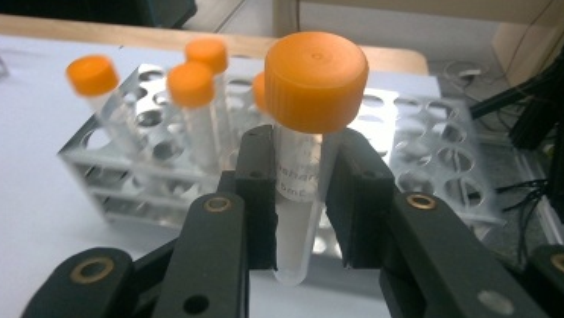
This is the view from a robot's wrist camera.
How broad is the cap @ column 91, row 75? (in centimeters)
2.0 cm.

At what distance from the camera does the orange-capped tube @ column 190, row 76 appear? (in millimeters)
145 mm.

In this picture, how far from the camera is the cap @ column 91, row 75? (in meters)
0.151 m.

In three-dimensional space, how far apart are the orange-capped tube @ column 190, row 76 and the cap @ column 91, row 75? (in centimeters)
4.7 cm.

